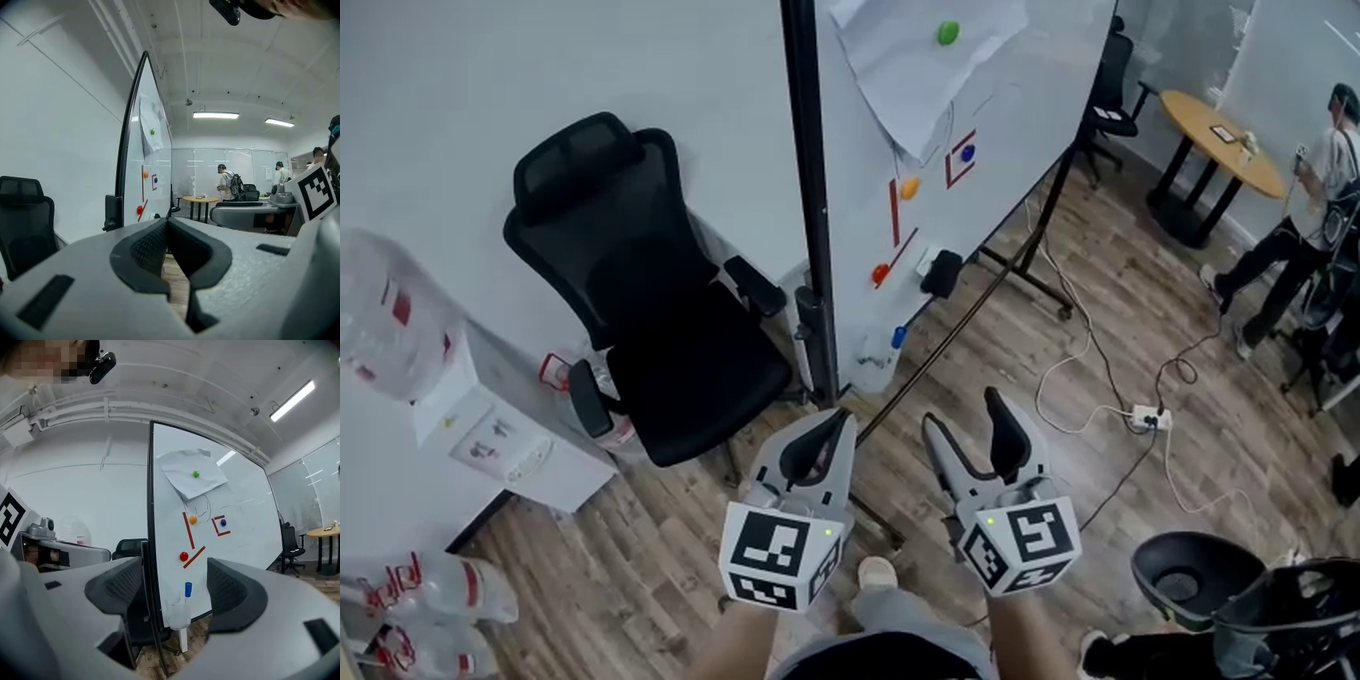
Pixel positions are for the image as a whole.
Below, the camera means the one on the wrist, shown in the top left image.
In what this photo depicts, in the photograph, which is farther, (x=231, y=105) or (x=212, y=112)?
(x=231, y=105)

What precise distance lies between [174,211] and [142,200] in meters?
2.33

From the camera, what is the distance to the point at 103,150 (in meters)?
1.25

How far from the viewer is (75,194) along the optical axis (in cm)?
79.5

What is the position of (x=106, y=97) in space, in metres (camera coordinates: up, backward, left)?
(1.103, -1.149, 0.945)

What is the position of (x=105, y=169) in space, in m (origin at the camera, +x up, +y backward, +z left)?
(0.004, -1.298, 0.940)

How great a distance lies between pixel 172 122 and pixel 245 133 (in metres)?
2.99

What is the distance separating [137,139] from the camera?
281mm

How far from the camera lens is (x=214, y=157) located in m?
3.47

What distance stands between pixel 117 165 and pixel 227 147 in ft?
13.23

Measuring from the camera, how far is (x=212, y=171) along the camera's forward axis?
3.42 metres

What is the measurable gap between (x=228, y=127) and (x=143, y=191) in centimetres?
432.5

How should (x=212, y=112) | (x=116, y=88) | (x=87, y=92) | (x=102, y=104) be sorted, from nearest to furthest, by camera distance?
(x=87, y=92) < (x=102, y=104) < (x=116, y=88) < (x=212, y=112)

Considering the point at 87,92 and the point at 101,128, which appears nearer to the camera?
the point at 87,92

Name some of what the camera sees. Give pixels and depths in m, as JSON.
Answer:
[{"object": "whiteboard", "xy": [152, 166], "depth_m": 0.453}]

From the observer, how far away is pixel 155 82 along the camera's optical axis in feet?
1.47

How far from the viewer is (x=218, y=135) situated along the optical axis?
3517 millimetres

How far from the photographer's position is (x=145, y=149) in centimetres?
33.4
